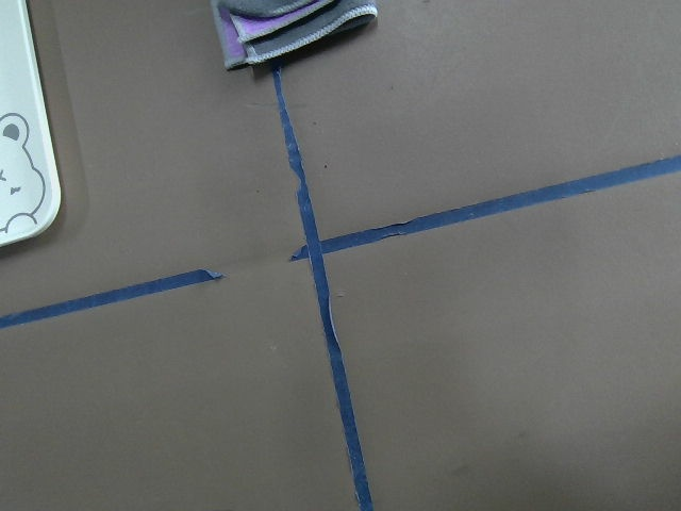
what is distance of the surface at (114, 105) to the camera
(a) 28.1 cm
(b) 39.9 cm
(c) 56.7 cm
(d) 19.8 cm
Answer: (b) 39.9 cm
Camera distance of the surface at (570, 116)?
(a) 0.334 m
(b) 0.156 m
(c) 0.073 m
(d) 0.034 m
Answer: (a) 0.334 m
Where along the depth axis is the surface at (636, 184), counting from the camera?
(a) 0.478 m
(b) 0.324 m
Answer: (b) 0.324 m
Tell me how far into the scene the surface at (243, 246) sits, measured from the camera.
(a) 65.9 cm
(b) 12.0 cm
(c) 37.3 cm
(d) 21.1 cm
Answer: (c) 37.3 cm
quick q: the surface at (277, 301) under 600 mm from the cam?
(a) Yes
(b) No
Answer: (a) Yes
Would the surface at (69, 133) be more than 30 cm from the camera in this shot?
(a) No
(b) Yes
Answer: (b) Yes
